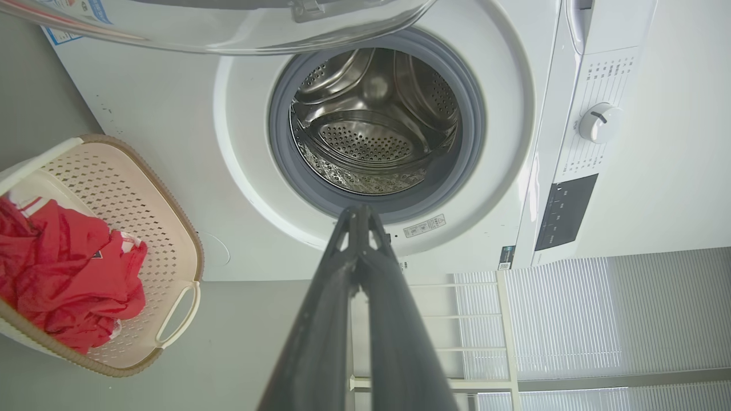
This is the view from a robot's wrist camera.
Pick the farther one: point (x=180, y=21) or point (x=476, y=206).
Point (x=476, y=206) is farther.
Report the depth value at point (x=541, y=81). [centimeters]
Estimated at 37.6 cm.
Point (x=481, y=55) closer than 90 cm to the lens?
Yep.
